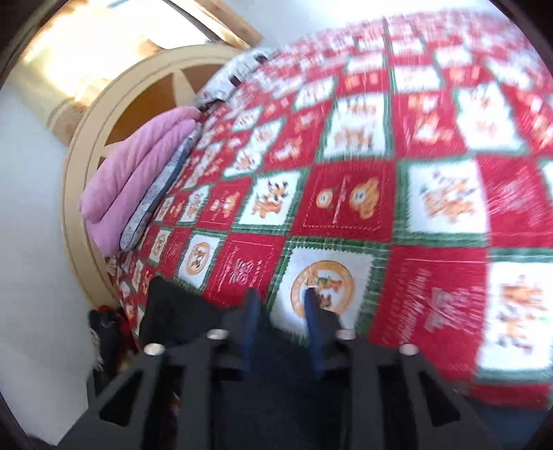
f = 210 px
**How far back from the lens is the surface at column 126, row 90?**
65.5 cm or so.

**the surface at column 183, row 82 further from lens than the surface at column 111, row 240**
yep

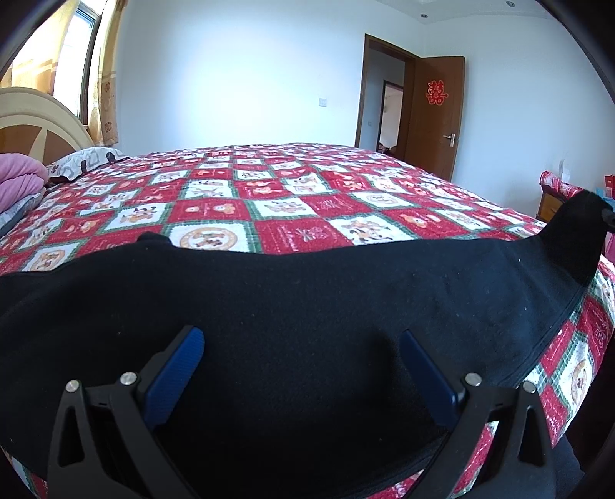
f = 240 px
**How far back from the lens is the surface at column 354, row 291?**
13.9 cm or so.

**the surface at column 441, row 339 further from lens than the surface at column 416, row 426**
yep

